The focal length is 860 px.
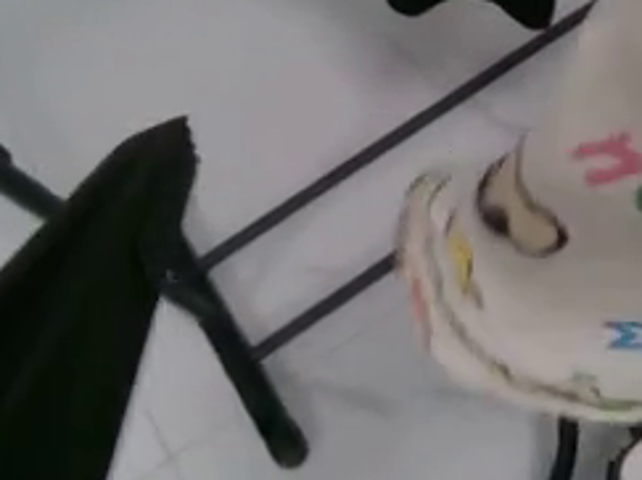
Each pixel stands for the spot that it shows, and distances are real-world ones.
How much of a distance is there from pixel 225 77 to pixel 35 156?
28.2 centimetres

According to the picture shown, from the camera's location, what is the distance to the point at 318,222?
1.12m

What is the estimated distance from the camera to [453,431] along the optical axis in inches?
39.23

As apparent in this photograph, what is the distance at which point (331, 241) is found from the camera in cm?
111.1

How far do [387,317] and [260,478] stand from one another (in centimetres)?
23.4

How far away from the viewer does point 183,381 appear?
108.7cm

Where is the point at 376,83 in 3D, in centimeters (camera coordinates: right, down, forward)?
(7.7, -21.5, 116.7)

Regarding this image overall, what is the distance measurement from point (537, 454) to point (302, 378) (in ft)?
0.95

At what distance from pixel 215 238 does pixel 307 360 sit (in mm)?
207

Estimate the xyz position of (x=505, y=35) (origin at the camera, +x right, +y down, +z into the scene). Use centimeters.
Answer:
(25.5, -28.2, 114.8)

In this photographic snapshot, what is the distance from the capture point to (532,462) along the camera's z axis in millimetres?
960

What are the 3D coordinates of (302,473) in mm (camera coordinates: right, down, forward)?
(-17, 267, 1021)

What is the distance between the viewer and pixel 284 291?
3.619 ft

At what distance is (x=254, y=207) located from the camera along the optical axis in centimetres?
114.8

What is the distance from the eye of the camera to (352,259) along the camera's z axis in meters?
1.10

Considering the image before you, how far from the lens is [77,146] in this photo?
4.064 ft
